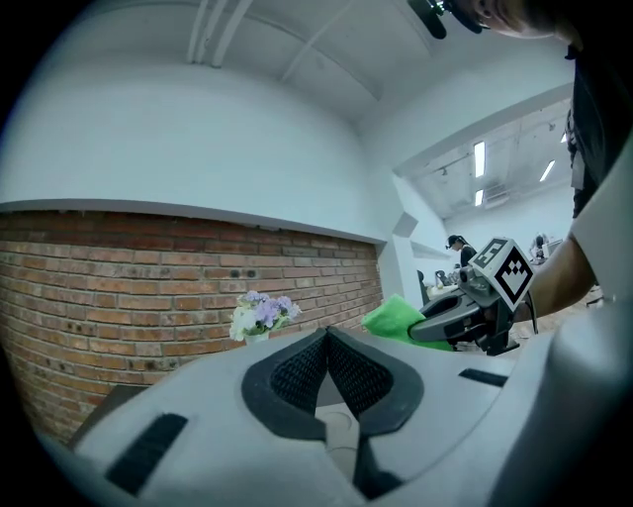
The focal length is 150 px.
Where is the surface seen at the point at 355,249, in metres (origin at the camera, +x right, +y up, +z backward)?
(0.270, 0.036, -1.141)

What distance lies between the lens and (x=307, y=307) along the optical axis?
766 mm

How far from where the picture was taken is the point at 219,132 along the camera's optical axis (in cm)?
53.1

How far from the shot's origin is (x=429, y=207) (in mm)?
3234

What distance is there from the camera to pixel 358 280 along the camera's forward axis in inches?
42.14

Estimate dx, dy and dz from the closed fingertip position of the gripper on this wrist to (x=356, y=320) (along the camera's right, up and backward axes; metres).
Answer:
(0.237, -0.403, -0.850)

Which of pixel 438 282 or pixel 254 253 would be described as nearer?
pixel 254 253

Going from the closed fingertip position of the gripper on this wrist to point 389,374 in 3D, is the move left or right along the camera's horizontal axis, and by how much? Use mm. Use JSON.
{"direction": "right", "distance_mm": 22}

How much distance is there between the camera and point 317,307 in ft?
2.65

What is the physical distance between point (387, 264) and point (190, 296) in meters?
1.32

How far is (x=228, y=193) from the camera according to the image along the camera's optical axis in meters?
0.52

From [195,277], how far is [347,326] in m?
0.87

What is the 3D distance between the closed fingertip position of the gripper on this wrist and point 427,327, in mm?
158

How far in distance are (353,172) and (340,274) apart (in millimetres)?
883

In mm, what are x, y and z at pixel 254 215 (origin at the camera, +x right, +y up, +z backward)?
(-274, 159, -579)

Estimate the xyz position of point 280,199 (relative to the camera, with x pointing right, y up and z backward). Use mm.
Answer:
(-191, 256, -670)

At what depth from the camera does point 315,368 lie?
0.08m

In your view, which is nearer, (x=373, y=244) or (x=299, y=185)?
(x=299, y=185)

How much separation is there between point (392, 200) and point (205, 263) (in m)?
1.39

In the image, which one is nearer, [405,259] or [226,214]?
[226,214]

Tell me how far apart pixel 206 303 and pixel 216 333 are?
0.12 m

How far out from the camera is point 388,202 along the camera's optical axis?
1.23 m

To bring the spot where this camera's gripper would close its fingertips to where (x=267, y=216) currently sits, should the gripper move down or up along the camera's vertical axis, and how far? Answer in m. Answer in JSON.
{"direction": "up", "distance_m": 0.213}

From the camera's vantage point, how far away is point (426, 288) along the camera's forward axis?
1773mm

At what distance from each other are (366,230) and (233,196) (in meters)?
0.86

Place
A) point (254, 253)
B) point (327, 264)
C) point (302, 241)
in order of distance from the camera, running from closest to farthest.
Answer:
1. point (254, 253)
2. point (302, 241)
3. point (327, 264)

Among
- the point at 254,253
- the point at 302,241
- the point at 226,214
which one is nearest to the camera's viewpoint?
the point at 226,214
